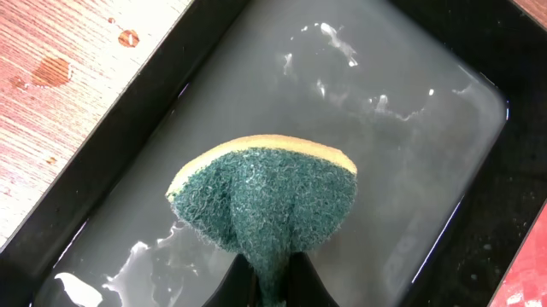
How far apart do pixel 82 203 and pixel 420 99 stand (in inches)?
7.48

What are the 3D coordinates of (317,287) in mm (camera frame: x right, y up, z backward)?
(10, -30, -62)

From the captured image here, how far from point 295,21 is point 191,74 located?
0.066 meters

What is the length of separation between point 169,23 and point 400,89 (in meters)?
0.138

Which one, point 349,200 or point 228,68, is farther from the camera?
point 228,68

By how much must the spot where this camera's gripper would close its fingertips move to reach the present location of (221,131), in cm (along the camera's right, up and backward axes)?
(-2.7, 4.6, -5.5)

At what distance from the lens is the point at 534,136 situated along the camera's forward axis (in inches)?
6.06

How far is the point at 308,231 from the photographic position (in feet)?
0.290

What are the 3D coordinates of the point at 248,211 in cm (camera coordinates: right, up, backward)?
(-0.8, -1.7, -8.3)

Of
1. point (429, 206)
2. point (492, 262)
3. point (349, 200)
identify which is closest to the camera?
point (349, 200)

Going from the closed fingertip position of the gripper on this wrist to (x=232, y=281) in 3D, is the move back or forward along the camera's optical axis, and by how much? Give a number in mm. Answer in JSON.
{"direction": "back", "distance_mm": 31}

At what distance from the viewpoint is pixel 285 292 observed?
0.082 meters

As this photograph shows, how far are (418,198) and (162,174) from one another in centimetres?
14.7

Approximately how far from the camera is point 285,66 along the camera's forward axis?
0.157 metres

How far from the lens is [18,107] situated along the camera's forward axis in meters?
0.139

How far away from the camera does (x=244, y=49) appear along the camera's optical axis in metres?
0.154

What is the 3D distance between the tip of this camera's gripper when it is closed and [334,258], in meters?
0.076

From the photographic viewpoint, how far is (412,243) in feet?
0.540

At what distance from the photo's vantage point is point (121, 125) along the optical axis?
0.116 metres

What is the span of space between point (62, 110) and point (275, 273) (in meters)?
0.138

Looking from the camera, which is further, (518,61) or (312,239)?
(518,61)

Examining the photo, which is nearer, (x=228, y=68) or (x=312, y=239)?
(x=312, y=239)

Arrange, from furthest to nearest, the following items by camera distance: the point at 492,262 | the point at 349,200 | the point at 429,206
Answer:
the point at 429,206 → the point at 492,262 → the point at 349,200

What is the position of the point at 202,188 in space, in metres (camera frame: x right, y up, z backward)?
(-0.021, -0.010, -0.084)

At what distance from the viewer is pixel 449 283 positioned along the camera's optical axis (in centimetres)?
14.6

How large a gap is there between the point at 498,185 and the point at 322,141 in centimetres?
10.2

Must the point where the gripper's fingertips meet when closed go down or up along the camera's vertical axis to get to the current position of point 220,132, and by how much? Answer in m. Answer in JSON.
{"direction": "up", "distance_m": 0.045}
